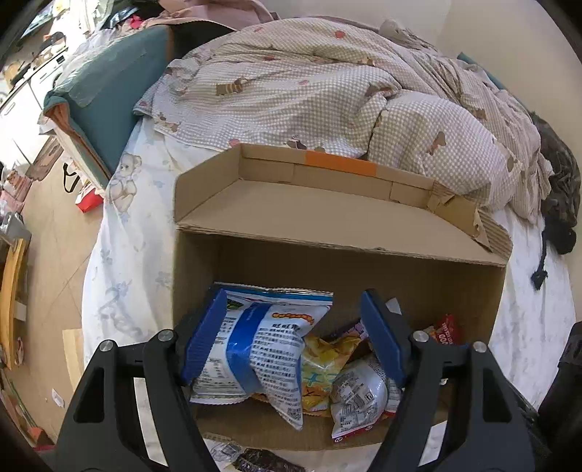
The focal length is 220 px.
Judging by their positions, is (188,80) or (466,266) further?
(188,80)

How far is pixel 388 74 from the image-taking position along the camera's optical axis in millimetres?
335

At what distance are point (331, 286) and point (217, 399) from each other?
6.23 inches

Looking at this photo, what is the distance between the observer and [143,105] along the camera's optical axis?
376 mm

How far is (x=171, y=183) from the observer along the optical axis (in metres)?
0.329

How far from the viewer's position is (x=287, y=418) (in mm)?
113

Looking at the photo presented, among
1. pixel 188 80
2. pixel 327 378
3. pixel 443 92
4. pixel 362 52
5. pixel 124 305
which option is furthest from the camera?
pixel 188 80

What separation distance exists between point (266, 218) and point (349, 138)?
30.4 cm

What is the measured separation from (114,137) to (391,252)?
508 millimetres

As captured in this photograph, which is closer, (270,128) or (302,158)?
(302,158)

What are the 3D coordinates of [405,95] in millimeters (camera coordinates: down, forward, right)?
(-256, 321, 209)

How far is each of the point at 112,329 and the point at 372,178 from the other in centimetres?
41.9

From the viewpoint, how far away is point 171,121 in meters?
0.372

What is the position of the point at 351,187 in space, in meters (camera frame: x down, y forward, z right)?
(-0.062, 0.292, 0.080)

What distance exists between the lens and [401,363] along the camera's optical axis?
2.45 inches

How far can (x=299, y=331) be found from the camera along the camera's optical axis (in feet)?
0.447

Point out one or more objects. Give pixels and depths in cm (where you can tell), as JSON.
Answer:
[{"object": "teal cushion", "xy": [109, 90]}, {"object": "open cardboard box", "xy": [196, 275], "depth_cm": 15.4}, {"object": "yellow bag", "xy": [319, 366], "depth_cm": 16.6}, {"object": "blue-and-white bag", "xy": [262, 348], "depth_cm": 12.3}, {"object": "dark wrapper", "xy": [265, 463]}, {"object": "white pack", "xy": [358, 395], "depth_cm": 16.4}]

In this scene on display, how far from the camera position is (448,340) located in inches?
7.13
